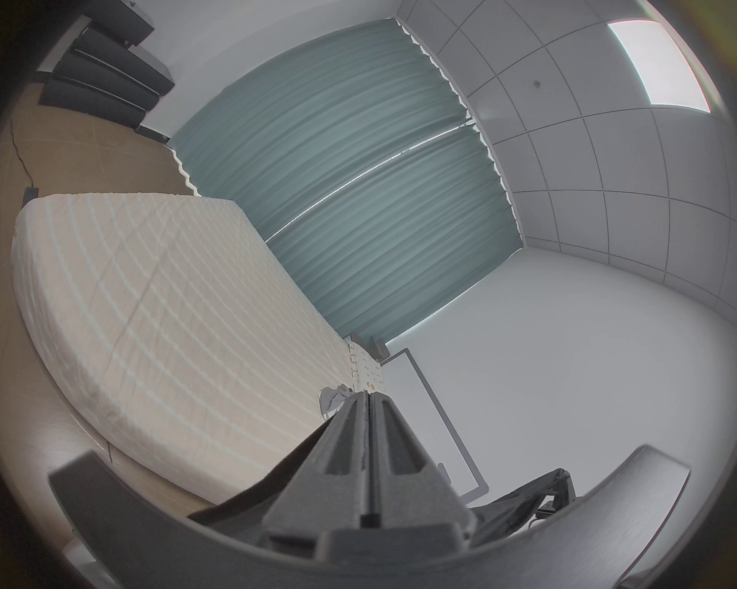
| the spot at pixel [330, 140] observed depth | 1.54 m |
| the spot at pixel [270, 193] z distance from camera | 1.62 m |
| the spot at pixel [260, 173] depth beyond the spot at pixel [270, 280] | 0.35 m |
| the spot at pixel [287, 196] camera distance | 1.65 m |
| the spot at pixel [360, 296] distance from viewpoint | 2.10 m |
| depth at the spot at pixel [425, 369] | 1.70 m |
